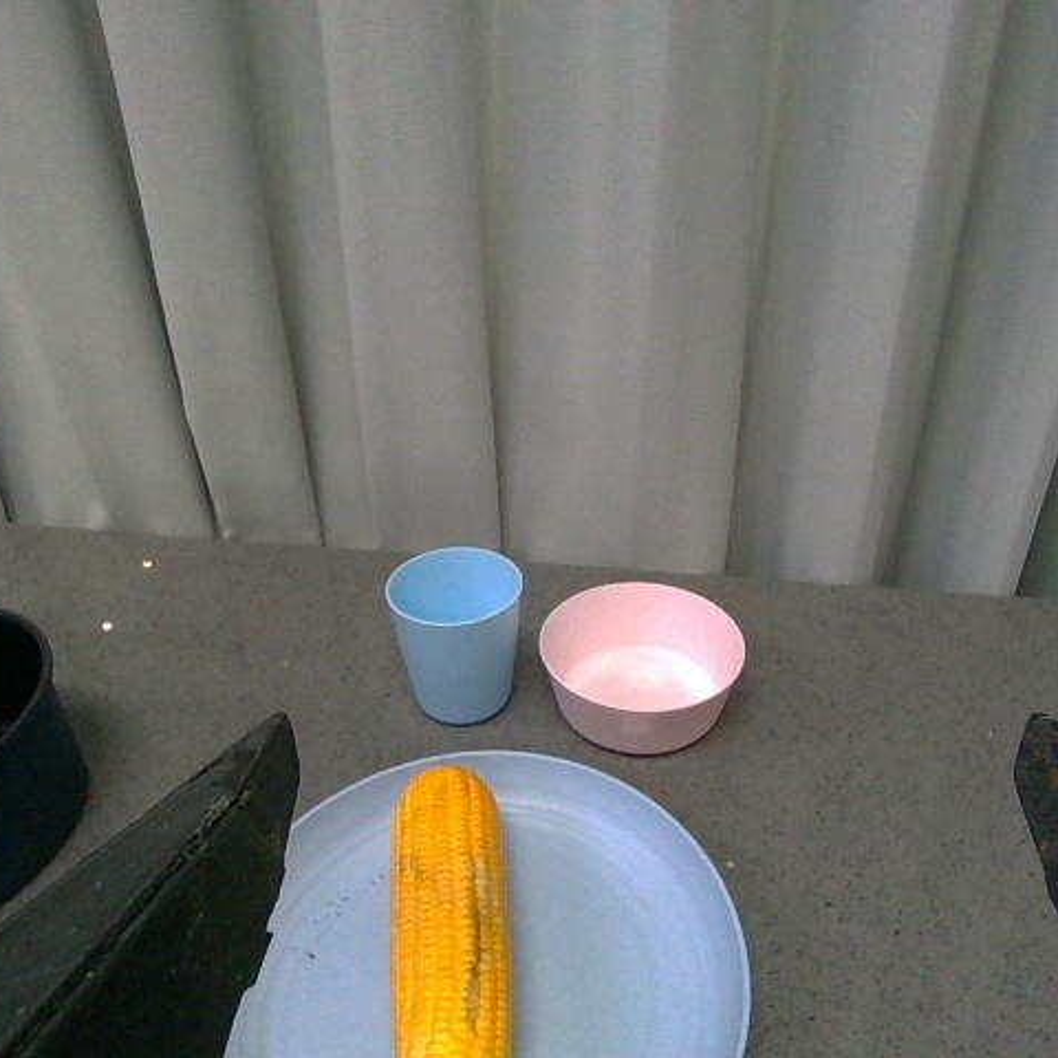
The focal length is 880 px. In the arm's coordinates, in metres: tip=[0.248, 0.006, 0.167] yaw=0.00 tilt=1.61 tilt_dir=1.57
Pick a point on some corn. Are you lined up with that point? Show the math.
Corn: pixel (450, 957)
Where the gripper would land if lowered vertically: below the picture
Offset right in the picture ≈ -0.057 m
Offset up in the picture ≈ 0.142 m
Picture right, in the arm's axes = (cos(yaw), sin(yaw)) = (cos(0.00), sin(0.00)) = (1.000, 0.000)
Picture up, in the arm's axes = (-sin(yaw), cos(yaw)) = (0.000, 1.000)
Move = offset right × picture right + offset up × picture up = -0.057 × (1.000, 0.000) + 0.142 × (0.000, 1.000) = (-0.057, 0.142) m
New position = tip + move = (0.248, 0.006) + (-0.057, 0.142) = (0.191, 0.148) m
Distance to move = √((-0.057)² + 0.142²) = 0.153 m
Lined up (within 0.02 m)? 0.153 ≥ 0.02, so no
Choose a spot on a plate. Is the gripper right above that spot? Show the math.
Plate: pixel (627, 935)
Where the gripper would land if lowered vertically: below the picture
Offset right in the picture ≈ 0.013 m
Offset up in the picture ≈ 0.186 m
Picture right, in the arm's axes = (cos(yaw), sin(yaw)) = (cos(0.00), sin(0.00)) = (1.000, 0.000)
Picture up, in the arm's axes = (-sin(yaw), cos(yaw)) = (0.000, 1.000)
Move = offset right × picture right + offset up × picture up = 0.013 × (1.000, 0.000) + 0.186 × (0.000, 1.000) = (0.013, 0.186) m
New position = tip + move = (0.248, 0.006) + (0.013, 0.186) = (0.261, 0.192) m
Distance to move = √(0.013² + 0.186²) = 0.186 m
Lined up (within 0.02 m)? 0.186 ≥ 0.02, so no
